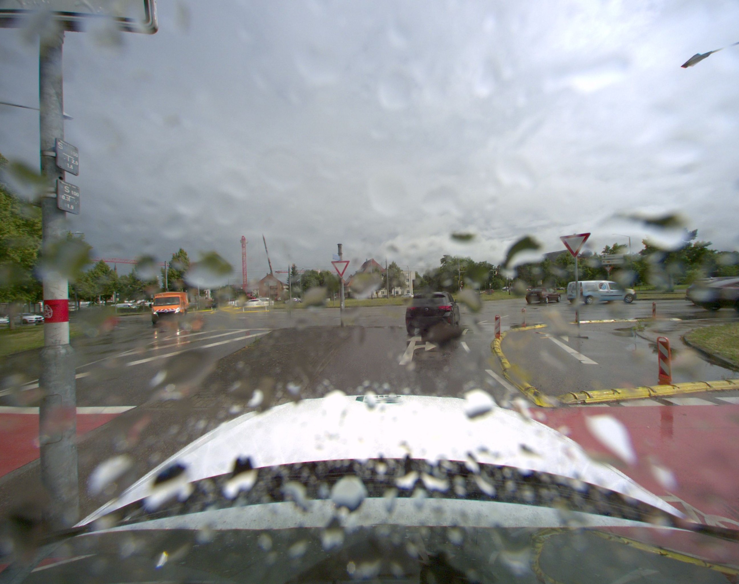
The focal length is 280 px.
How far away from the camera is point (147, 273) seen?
69133 millimetres

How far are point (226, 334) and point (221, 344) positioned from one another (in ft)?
9.92

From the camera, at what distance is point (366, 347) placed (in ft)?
25.8

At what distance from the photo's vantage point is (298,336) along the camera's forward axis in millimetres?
9699

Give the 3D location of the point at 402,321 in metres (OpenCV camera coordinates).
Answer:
(1.01, 1.12, 9.95)

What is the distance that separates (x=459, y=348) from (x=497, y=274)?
67170mm

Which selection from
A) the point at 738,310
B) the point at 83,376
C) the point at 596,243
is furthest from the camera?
the point at 738,310

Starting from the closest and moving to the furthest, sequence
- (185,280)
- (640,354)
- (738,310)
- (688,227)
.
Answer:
(640,354) → (738,310) → (688,227) → (185,280)

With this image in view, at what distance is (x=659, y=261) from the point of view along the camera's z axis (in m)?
43.7

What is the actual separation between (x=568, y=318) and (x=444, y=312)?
13.7 ft

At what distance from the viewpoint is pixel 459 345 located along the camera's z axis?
877cm

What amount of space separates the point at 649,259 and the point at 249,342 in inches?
2320

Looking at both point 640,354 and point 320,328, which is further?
point 320,328

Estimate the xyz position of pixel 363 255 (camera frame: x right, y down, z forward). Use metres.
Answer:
(-0.51, -1.50, 12.15)

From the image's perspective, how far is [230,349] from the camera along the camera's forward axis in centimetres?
877

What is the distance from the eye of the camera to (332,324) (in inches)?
475

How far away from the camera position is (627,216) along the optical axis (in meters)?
8.05

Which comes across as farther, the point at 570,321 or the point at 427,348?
the point at 570,321

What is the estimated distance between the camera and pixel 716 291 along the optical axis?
517 inches

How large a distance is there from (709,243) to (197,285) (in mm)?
93747

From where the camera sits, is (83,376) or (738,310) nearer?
(83,376)

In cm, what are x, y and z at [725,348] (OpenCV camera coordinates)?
(735, 120, 580)

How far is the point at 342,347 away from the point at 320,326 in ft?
17.1
